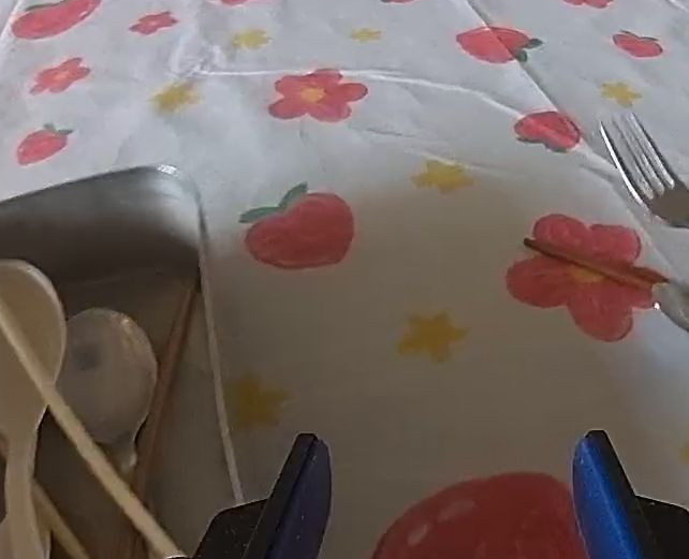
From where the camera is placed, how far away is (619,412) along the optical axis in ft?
0.723

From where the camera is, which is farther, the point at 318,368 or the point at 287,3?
the point at 287,3

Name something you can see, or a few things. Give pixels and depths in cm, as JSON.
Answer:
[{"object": "tray", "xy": [48, 221], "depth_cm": 24.4}]

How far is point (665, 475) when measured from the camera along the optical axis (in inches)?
7.94

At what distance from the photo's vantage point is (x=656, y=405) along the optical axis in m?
0.221

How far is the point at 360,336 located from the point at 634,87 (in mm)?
242

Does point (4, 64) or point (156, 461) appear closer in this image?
point (156, 461)

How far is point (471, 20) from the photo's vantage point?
0.417 m

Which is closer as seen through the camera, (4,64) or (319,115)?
(319,115)

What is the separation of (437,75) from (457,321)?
18.0 centimetres

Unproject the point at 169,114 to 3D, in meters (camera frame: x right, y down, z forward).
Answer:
(-0.102, -0.093, 0.359)

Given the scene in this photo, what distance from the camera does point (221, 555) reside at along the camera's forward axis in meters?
0.086

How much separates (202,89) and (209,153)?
6.5 centimetres

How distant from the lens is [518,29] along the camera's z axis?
16.08 inches

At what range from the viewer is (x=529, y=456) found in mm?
213

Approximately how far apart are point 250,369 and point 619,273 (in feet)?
0.515

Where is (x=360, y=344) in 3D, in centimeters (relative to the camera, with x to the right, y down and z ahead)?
(0.6, 2.5, 24.9)

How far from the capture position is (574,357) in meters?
0.237
